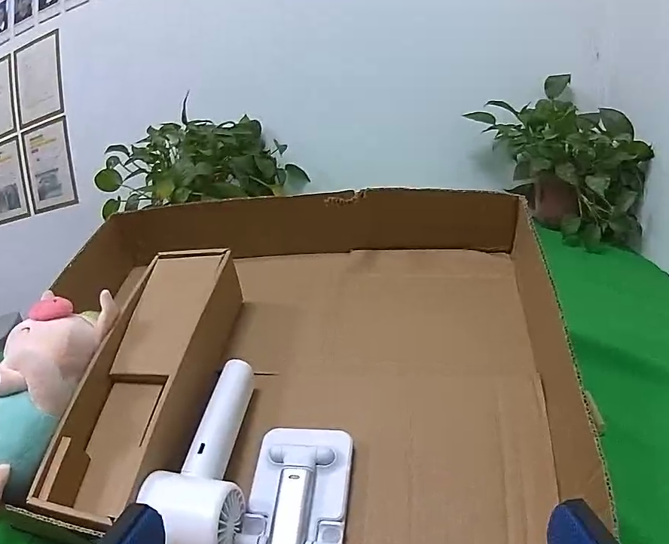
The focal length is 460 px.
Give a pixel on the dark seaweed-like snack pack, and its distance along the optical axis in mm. I can't tell, because I don't see any dark seaweed-like snack pack.
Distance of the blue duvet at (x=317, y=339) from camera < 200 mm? I can't answer that: there isn't a blue duvet in the photo.
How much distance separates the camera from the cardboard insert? Around 363 mm.
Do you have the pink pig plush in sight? Yep.
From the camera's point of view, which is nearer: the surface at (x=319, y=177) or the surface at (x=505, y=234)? The closer one is the surface at (x=505, y=234).
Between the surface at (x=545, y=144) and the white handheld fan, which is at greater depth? The surface at (x=545, y=144) is further away.
